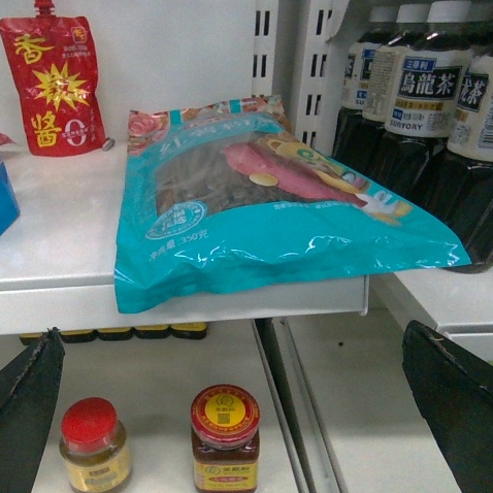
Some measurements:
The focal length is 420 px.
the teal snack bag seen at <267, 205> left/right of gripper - Right.
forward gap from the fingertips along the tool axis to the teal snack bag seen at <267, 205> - 0.17 m.
